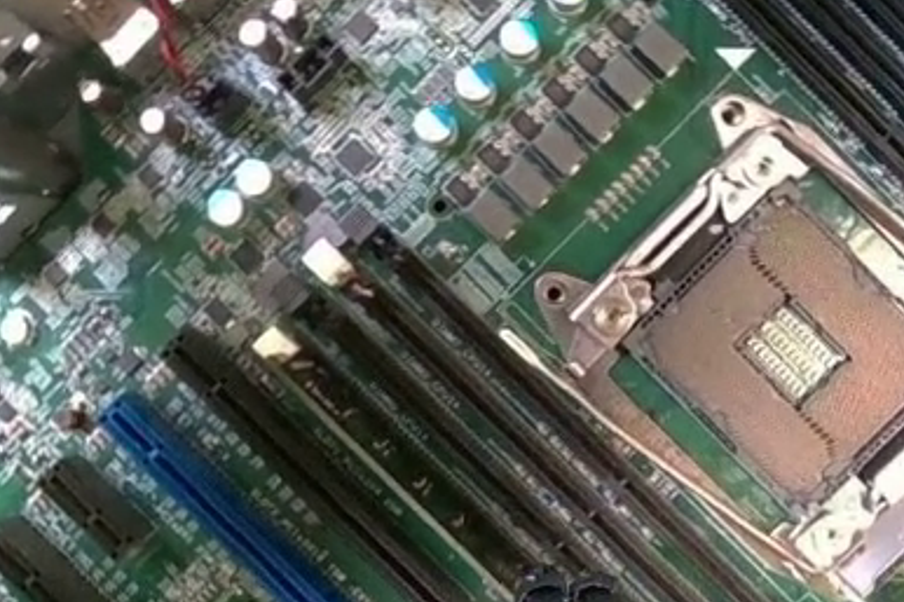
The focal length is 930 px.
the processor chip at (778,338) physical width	5.8 centimetres
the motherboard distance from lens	20.7 centimetres
